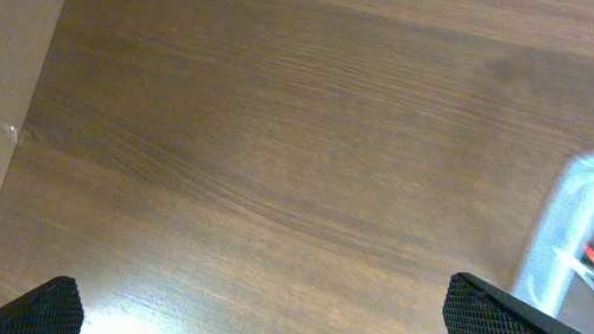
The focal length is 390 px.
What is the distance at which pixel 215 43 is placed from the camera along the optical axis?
49.0cm

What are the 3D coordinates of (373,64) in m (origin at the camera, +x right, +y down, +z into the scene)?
(0.088, -0.119, 0.455)

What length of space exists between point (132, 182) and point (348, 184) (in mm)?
277

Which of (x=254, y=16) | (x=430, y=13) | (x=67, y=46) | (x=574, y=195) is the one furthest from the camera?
(x=67, y=46)

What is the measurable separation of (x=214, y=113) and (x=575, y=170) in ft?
1.31

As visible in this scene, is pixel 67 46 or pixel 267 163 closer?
pixel 267 163

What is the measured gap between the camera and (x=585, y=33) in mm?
424

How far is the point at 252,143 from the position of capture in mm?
469

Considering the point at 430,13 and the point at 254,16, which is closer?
the point at 430,13

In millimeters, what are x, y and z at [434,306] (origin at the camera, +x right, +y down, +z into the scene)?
(144, 146, 420)

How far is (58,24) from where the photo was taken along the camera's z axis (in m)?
0.54

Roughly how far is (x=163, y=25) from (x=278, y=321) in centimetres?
40.6

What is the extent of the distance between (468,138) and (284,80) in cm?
21.8

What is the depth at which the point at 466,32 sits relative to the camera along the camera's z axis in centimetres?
44.2

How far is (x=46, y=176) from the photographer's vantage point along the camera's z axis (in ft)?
1.68

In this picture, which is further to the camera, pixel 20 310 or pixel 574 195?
pixel 574 195

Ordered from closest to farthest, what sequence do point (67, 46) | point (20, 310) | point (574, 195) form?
1. point (20, 310)
2. point (574, 195)
3. point (67, 46)

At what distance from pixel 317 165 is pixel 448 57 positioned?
7.47 inches

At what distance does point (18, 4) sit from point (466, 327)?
0.62 meters

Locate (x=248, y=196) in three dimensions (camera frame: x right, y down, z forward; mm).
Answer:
(-58, 35, 463)

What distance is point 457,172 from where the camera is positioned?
1.409 ft

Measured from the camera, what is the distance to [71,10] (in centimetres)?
53.4

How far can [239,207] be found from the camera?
46.3 cm
